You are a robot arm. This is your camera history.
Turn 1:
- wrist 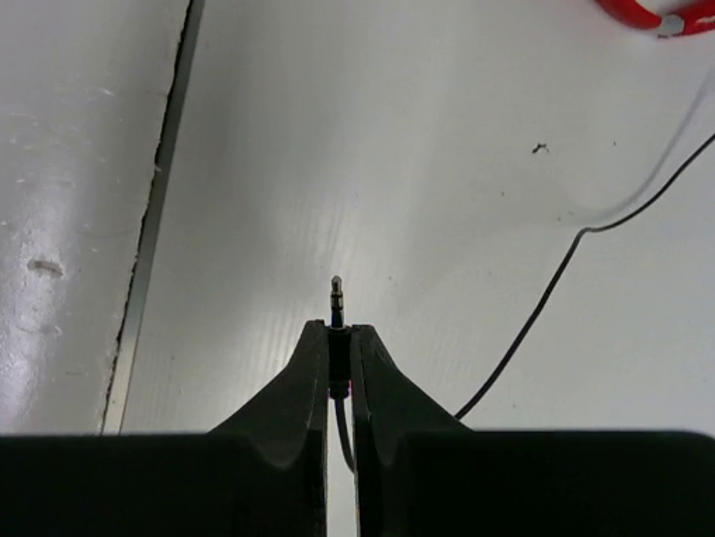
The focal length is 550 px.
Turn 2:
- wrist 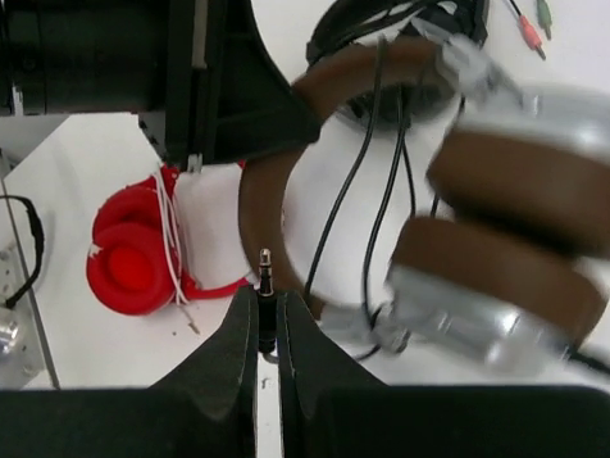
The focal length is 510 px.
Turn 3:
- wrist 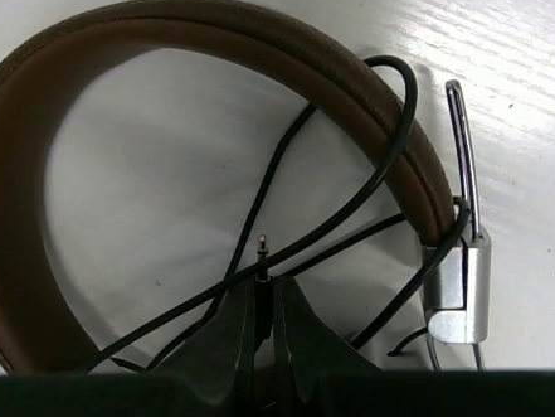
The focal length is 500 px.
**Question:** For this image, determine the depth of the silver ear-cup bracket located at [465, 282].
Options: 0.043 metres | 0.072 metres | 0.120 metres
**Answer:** 0.120 metres

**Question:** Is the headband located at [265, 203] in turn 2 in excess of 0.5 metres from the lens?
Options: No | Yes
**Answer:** No

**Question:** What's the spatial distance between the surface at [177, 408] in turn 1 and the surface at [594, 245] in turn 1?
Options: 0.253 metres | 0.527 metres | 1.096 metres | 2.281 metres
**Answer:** 0.253 metres

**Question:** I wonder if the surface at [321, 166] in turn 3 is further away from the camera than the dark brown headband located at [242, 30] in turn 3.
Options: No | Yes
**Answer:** Yes

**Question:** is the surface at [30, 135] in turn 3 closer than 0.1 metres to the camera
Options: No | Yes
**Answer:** No

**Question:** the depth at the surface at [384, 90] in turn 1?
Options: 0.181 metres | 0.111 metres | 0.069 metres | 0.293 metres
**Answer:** 0.293 metres

